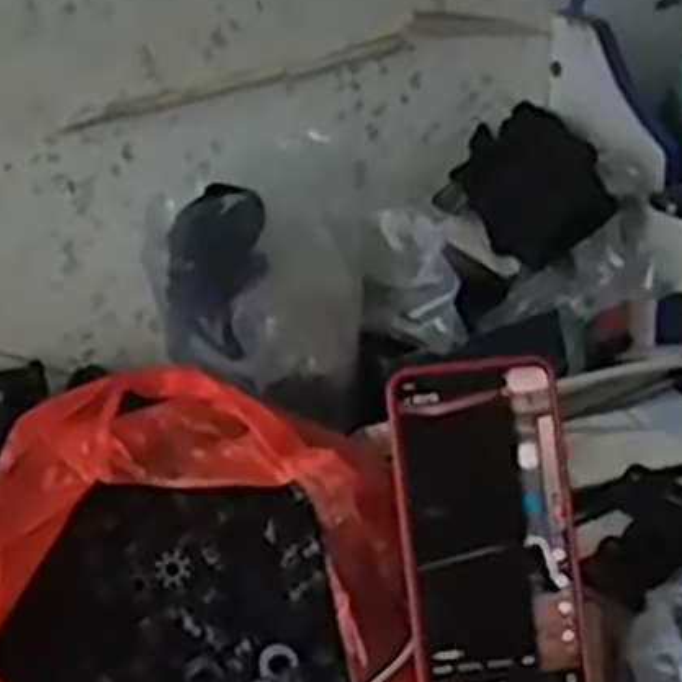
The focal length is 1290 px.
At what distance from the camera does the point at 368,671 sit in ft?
1.84

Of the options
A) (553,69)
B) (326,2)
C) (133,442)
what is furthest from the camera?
(553,69)

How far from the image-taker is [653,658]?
592 millimetres

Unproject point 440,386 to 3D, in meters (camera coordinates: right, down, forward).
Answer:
(0.045, 0.021, 0.587)

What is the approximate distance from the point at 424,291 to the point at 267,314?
11.5 cm

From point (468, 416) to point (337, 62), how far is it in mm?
387

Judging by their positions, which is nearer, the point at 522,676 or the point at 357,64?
the point at 522,676

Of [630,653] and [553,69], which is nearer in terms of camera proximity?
[630,653]

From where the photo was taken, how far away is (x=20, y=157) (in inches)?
31.79

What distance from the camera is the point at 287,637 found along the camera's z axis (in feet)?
1.95

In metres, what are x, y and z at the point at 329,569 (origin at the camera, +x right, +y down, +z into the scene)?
(-0.005, 0.106, 0.593)

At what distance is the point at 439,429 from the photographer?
57.9 centimetres

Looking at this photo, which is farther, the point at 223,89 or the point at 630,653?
the point at 223,89

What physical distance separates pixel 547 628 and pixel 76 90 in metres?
0.45

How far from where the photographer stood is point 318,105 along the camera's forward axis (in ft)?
2.94

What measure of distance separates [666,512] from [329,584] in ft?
0.81

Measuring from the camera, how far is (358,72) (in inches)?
35.61

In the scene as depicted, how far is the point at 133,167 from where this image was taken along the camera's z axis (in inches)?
33.40

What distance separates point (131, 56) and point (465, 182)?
0.823ft

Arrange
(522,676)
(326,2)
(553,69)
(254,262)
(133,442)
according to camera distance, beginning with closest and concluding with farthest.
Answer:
(522,676), (133,442), (254,262), (326,2), (553,69)

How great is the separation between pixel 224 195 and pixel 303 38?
17.9 cm

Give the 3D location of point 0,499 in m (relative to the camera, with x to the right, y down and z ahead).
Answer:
(-0.165, 0.077, 0.618)

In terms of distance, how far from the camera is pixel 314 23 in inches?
34.37
